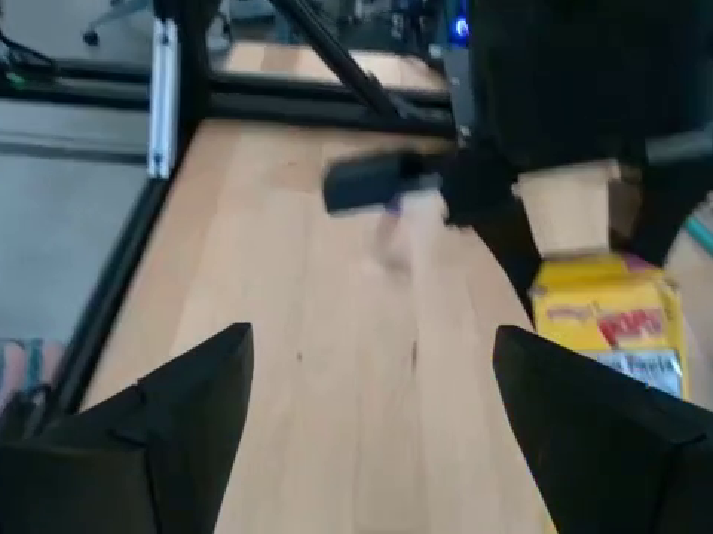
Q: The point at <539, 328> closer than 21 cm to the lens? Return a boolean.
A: true
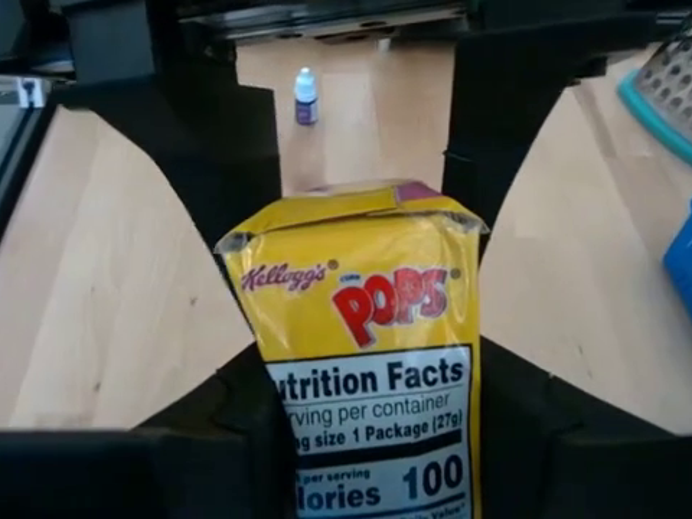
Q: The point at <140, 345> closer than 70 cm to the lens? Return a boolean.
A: true
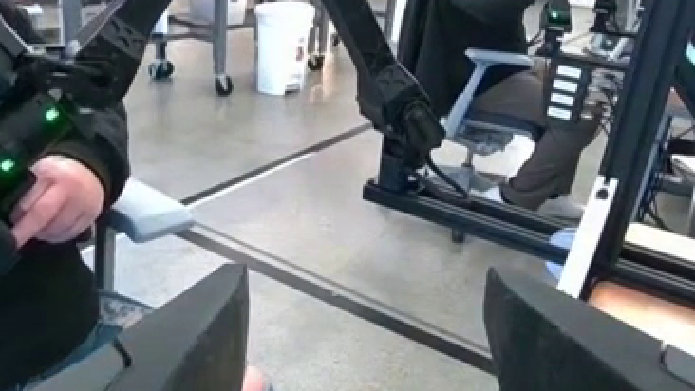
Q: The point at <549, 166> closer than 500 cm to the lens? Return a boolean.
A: true
